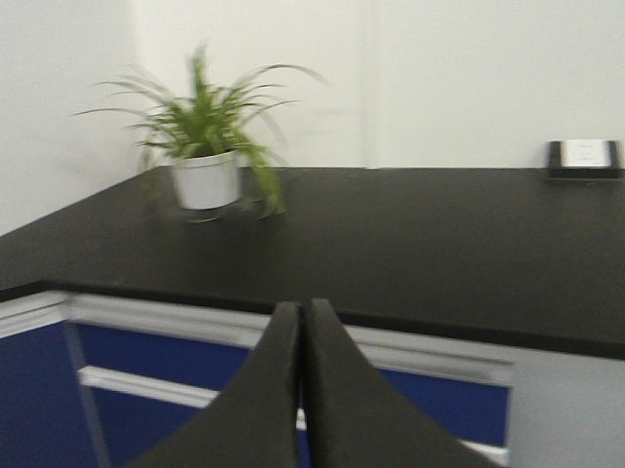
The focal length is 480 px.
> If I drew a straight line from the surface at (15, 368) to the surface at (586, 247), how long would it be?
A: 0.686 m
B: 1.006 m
B
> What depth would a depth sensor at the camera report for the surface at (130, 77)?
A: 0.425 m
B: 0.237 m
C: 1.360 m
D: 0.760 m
C
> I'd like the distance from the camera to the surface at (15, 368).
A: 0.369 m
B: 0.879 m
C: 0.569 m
B
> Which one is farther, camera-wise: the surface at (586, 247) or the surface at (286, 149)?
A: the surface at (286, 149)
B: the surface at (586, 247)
A
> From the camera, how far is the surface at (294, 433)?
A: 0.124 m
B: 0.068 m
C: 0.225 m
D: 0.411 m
B
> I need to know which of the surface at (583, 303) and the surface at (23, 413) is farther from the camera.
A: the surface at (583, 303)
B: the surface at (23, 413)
B
